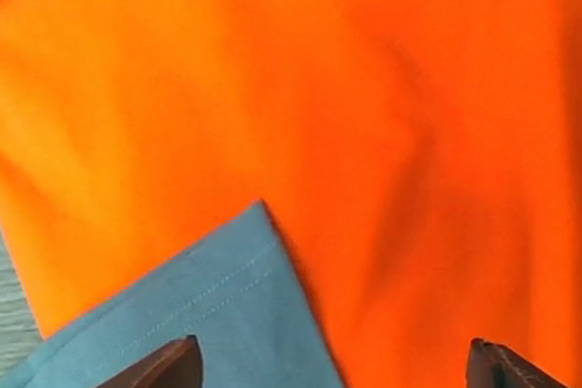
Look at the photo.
Q1. How much do the fingers need to go left or right to get in line with the bright orange t-shirt @ [446, 69]?
A: right: 3 cm B: left: 3 cm
A1. A

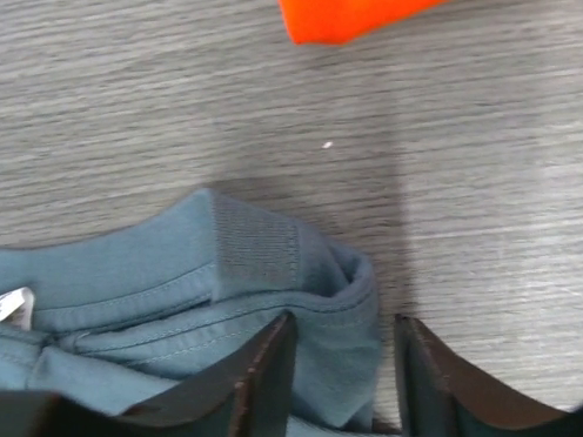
Q2. How much do the fingers need to go left or right to get in line with the white label @ [12, 308]?
A: right: 11 cm B: left: 11 cm
A2. B

